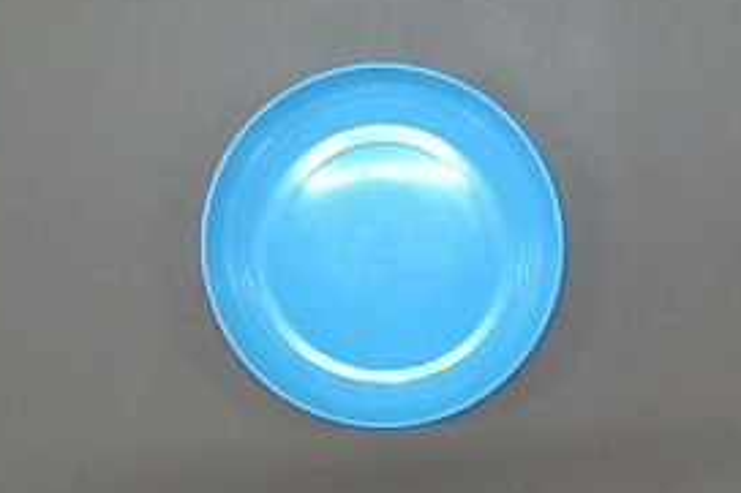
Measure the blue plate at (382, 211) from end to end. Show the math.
Actual span ≈ 19.8 cm
Opposite edges: (382, 64), (382, 426)
Apparent span = 426 - 64 = 362 px
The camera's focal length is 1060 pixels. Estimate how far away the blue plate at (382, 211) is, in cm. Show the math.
Distance from the camera = focal length * actual span / apparent span = 1060 * 19.8 / 362 = 58.0 cm
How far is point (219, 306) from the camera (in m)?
0.582
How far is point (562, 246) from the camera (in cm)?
59.0
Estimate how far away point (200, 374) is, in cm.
61.1
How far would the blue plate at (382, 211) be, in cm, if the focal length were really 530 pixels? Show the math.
Distance from the camera = focal length * actual span / apparent span = 530 * 19.8 / 362 = 29.0 cm
